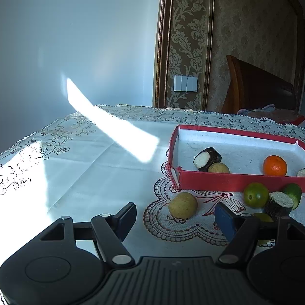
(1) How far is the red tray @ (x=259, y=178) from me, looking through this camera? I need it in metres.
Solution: About 0.221 m.
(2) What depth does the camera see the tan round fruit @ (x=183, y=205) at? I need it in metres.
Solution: It's roughly 0.183 m from the lens.
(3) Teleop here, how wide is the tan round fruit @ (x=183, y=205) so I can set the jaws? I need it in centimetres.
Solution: Just about 3.0 cm.
